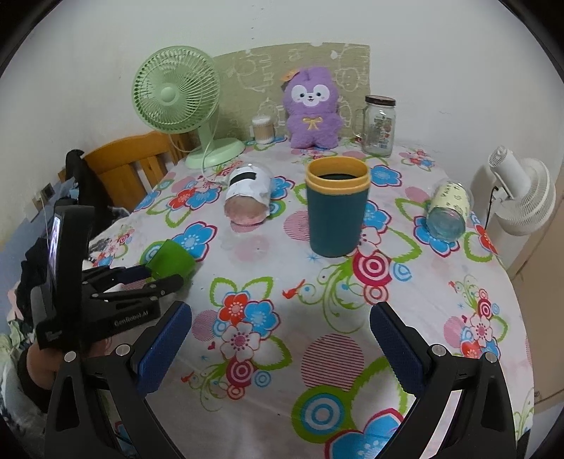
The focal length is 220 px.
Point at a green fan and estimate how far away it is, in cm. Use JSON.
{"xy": [175, 91], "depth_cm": 32.8}
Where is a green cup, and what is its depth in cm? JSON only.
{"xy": [337, 182], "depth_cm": 18.3}
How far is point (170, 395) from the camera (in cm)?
15.6
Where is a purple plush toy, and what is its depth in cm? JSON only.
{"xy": [310, 94], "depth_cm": 42.8}
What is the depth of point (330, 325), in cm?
20.0
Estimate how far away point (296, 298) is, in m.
0.227
